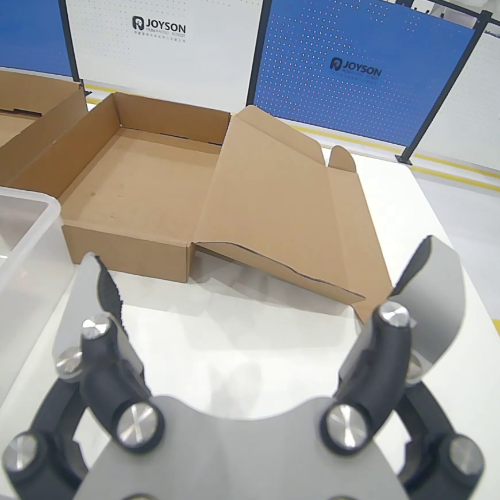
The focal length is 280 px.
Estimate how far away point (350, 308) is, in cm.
33.0
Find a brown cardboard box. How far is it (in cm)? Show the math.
Pixel: (142, 177)
Edges: (36, 158), (372, 226)
Apparent size = √((372 − 36)² + (226 − 158)²) = 343 px
True size ≈ 48.0 cm
Distance from the camera = focal length × true size ÷ apparent size = 280 × 48.0 ÷ 343 = 39.2 cm
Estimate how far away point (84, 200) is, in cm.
37.6
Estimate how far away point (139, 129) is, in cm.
51.4
